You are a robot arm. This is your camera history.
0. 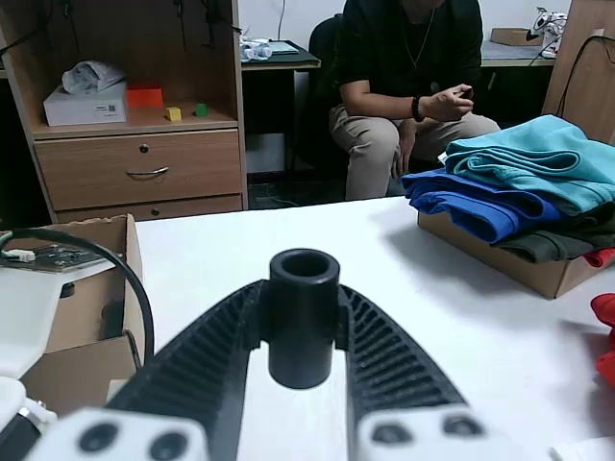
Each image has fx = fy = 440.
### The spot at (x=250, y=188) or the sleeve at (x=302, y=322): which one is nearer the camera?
the sleeve at (x=302, y=322)

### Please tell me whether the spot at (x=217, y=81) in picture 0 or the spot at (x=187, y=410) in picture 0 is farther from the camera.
the spot at (x=217, y=81) in picture 0

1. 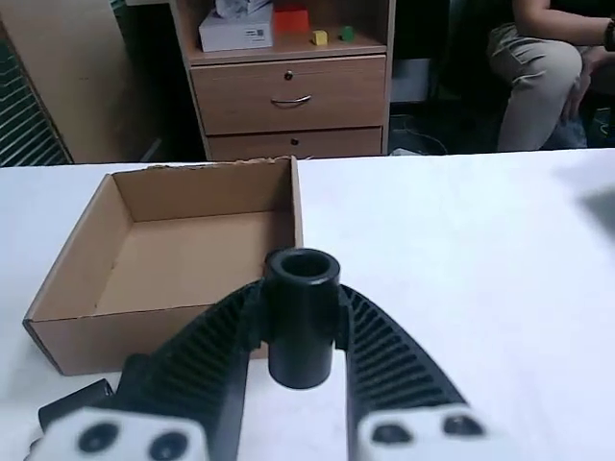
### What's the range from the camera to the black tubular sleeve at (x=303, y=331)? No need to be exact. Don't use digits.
one hundred twenty-two millimetres

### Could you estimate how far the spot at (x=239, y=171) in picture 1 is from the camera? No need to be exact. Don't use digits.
three hundred thirty-eight millimetres

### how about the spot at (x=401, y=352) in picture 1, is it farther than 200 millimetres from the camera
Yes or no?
no

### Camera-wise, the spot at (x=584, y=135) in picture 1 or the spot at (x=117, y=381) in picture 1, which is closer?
the spot at (x=117, y=381) in picture 1

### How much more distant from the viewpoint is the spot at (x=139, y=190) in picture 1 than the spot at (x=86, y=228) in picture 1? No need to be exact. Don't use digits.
fifty-two millimetres

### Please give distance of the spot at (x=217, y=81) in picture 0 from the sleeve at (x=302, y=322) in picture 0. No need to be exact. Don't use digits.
one thousand two hundred nineteen millimetres

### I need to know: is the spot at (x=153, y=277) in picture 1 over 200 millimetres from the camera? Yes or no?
yes

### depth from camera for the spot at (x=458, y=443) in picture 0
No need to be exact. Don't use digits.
seventy-two millimetres

